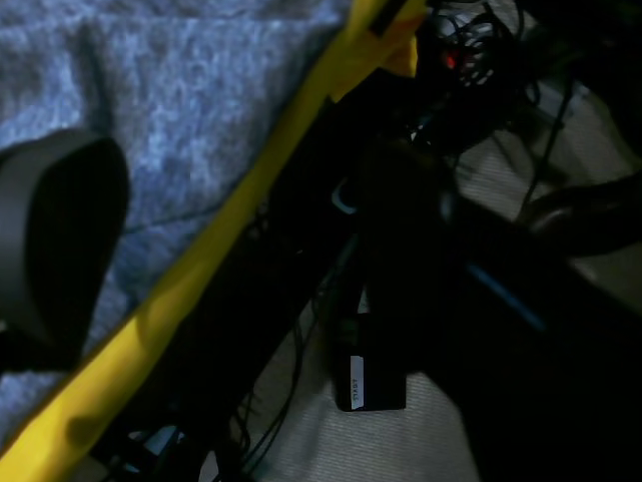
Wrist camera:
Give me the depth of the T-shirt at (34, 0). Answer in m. 0.128m.
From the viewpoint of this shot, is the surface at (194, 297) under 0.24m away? Yes.
